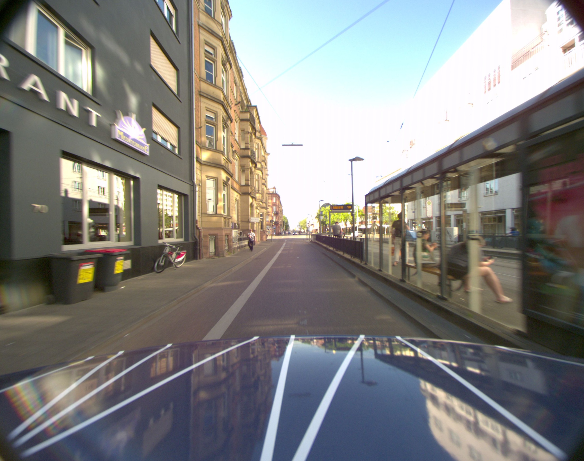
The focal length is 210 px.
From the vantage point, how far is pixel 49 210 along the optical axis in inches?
175

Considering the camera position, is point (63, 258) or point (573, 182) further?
point (63, 258)

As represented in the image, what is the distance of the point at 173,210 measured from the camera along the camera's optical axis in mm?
9386

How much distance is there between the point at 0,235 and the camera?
3711mm

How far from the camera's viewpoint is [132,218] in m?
6.94

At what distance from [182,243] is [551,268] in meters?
11.4

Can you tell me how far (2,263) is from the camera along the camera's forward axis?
373 centimetres

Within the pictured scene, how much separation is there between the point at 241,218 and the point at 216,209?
9.18 m

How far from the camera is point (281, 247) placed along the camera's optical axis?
21.2m

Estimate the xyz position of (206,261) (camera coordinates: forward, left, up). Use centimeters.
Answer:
(1134, 479, -156)

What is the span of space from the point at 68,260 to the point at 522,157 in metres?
7.93

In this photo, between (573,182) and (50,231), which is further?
(50,231)

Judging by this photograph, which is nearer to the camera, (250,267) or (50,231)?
(50,231)

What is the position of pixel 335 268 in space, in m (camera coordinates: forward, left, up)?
(8.66, -1.79, -1.51)

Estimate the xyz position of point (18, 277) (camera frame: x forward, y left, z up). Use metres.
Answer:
(3.89, 5.21, -0.85)

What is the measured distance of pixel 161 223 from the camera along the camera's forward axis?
8.63 meters

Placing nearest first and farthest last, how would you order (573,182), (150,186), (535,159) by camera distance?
(573,182), (535,159), (150,186)

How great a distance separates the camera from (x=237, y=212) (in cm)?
2063

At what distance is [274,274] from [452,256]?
5.96 meters

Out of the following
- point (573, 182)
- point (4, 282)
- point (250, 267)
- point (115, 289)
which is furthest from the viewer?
point (250, 267)

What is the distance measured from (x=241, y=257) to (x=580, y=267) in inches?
505

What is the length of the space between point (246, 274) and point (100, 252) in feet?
14.9

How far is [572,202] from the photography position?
182 cm
